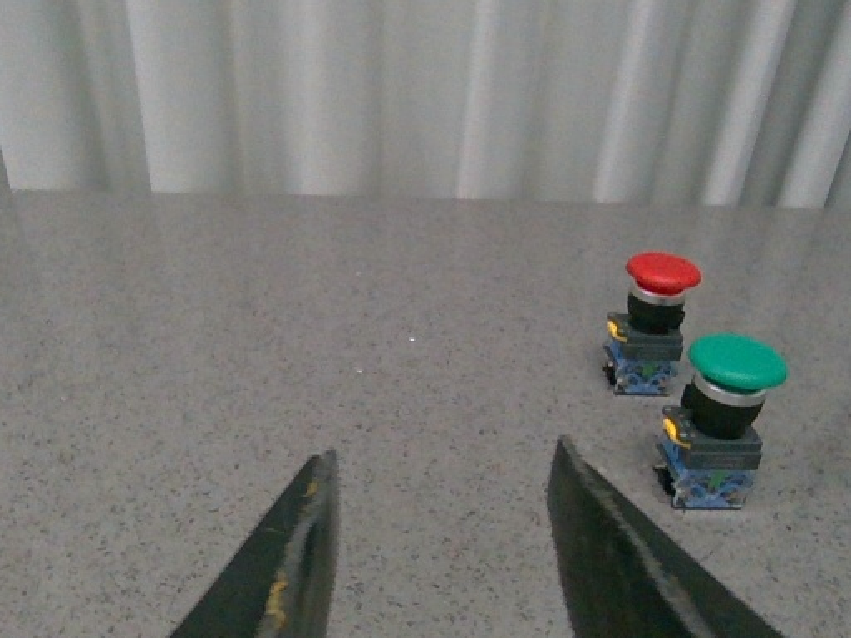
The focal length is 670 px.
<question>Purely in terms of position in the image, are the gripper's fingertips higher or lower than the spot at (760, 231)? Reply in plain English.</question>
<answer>In the image, the gripper's fingertips appear lower than the spot at (760, 231).</answer>
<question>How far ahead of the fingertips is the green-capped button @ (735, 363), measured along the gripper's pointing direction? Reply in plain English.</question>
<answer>Counting only the direction the gripper points, the green-capped button @ (735, 363) is ahead of the jaw tips by 14.8cm.</answer>
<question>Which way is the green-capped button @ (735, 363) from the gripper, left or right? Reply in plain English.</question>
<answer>The side of the gripper that the green-capped button @ (735, 363) is on is the right.</answer>
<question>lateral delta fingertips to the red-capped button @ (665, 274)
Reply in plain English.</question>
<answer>The TCP must translate sideways to align with the red-capped button @ (665, 274), by 14.6cm to the right.</answer>
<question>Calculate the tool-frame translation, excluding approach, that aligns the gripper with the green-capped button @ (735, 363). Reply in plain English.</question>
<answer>To line the gripper up with the green-capped button @ (735, 363) in its own frame, it should move 14.0cm to the right and 7.8cm down.</answer>
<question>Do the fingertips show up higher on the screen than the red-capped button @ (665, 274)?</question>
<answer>No.</answer>
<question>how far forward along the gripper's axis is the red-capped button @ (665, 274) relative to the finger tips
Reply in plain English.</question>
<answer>Looking down the gripper's axis, the fingertips are behind the red-capped button @ (665, 274) by 23.7cm.</answer>
